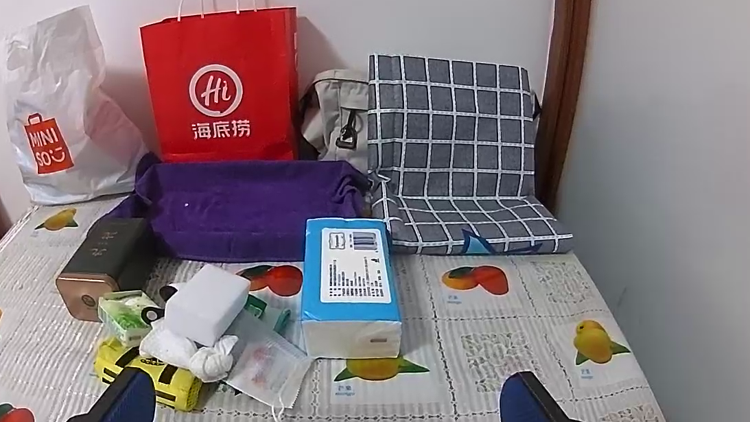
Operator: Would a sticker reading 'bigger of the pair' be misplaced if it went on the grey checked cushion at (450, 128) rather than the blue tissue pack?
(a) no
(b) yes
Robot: a
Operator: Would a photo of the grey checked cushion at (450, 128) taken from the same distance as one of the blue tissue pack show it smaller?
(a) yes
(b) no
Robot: b
